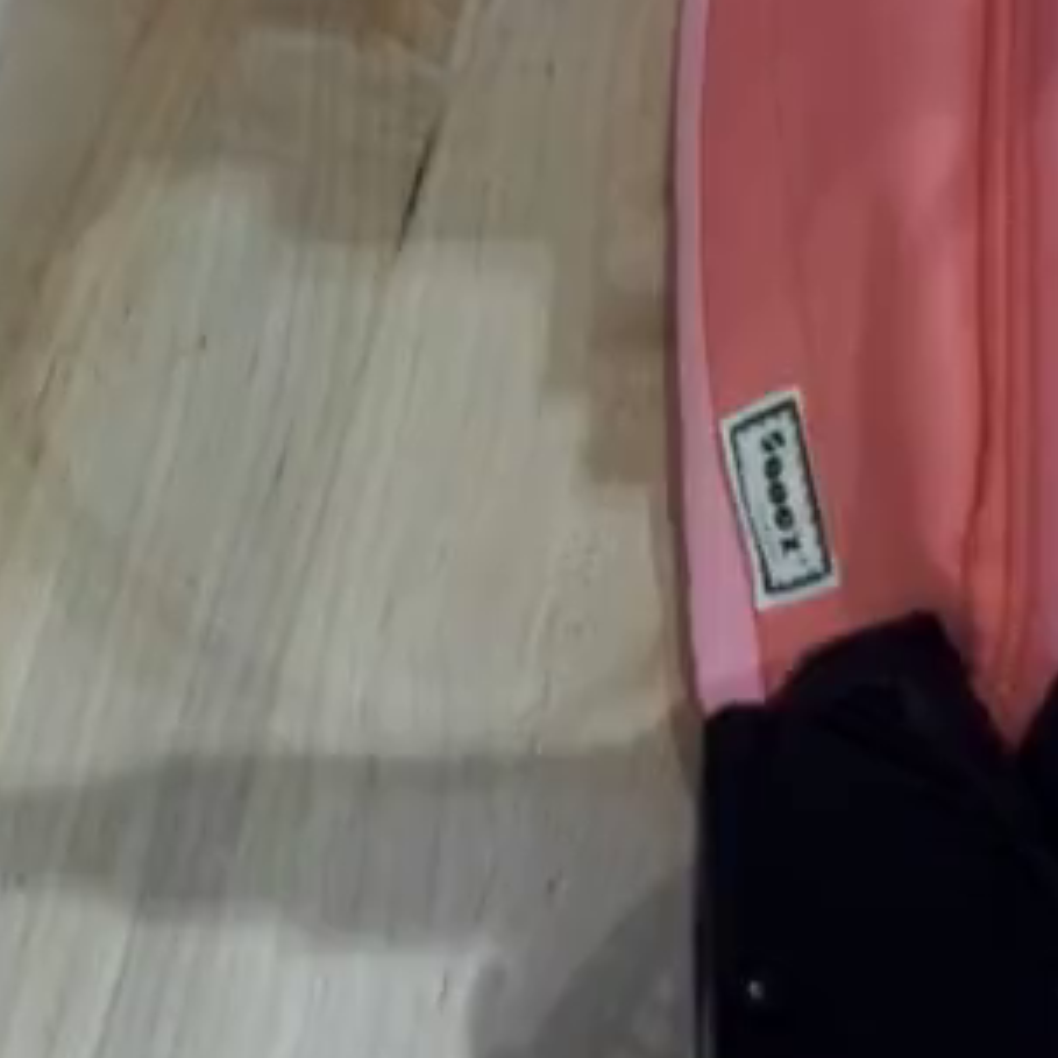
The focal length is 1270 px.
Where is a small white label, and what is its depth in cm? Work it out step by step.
Location: (769, 469)
Edge pixels: (758, 403), (798, 598)
Apparent size = sqrt((798 - 758)**2 + (598 - 403)**2) = 199 px
Physical size ~ 3.6 cm
Depth = focal length * physical size / apparent size = 1270 * 3.6 / 199 = 23.0 cm
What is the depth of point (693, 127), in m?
0.265
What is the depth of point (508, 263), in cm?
28.0
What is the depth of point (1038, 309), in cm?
20.1
